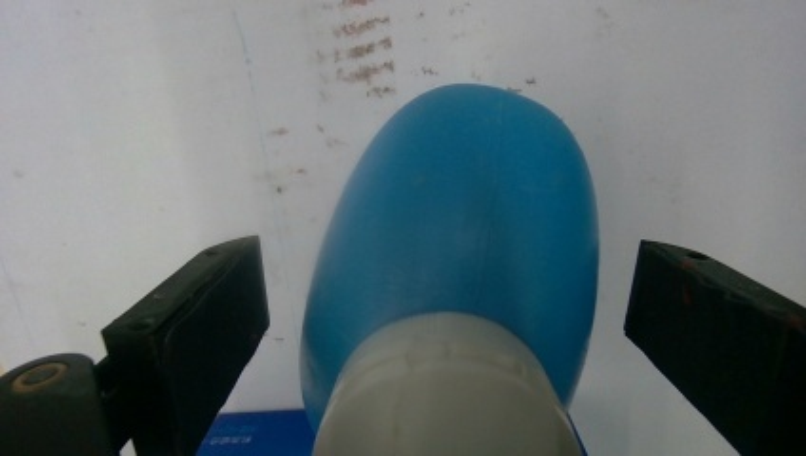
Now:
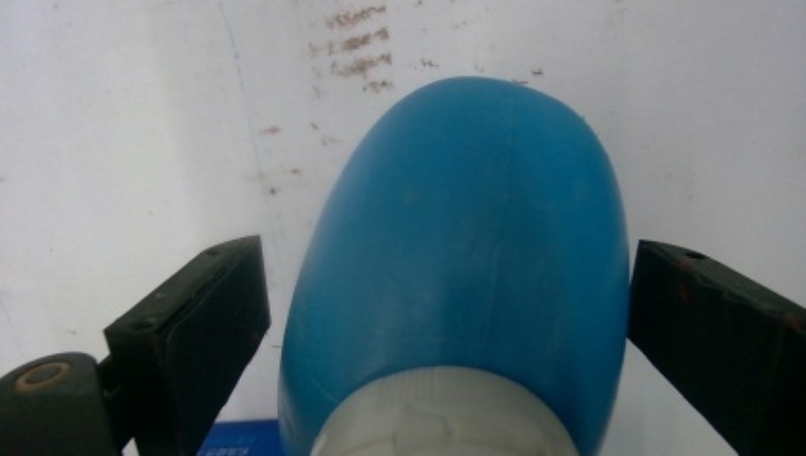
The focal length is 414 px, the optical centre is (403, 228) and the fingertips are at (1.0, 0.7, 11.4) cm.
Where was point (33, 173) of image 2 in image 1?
[49, 170]
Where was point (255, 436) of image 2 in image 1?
[257, 425]
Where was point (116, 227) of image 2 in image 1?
[127, 222]
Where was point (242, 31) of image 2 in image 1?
[253, 38]
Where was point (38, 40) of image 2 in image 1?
[61, 43]
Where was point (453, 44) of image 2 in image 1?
[452, 54]
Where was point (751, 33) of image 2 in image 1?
[731, 48]
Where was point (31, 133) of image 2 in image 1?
[49, 131]
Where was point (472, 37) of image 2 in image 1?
[469, 47]
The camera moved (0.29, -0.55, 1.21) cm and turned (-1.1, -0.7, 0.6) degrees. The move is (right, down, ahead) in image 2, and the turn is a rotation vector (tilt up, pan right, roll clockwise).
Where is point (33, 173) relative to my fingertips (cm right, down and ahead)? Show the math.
In image 1: (49, 170)
Lens distortion: small
With the camera's turn undone = (49, 170) rotated by (1.1, 0.7, -0.6) degrees = (56, 166)
Shift in x = 56 - 33 = 23 px
Pixels from centre = 56 - 403 = -347 px
Depth = (focal length * move right - pixels from centre * move ahead) / shift = (414 * 0.29 - (-347) * 1.21) / 23 = (120.06 - (-419.87)) / 23 = 539.93 / 23 = 23.5 cm
Right of the camera ~ -21.2 cm
Down from the camera ~ -3.2 cm
From the fingertips = (right, down, depth) - fingertips = (-21.2, -3.2, 23.5) - (1.0, 0.7, 11.4) = (-22.2, -3.9, 12.1) cm
Would closing now pinch that exact spot? no
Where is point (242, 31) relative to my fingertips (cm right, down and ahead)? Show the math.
In image 1: (253, 38)
Lens distortion: small, but the parallax is too slight for a reliable depth
Depth by eye ~ 21.0 cm
Right of the camera = (x - centre x) * depth / focal length = (242 - 403) * 21.0 / 414 = -8.2 cm
Down from the camera = (y - centre y) * depth / focal length = (31 - 228) * 21.0 / 414 = -10.0 cm
From the fingertips = (right, down, depth) - fingertips = (-8.2, -10.0, 21.0) - (1.0, 0.7, 11.4) = (-9.2, -10.7, 9.6) cm
Would closing now pinch that exact spot? no
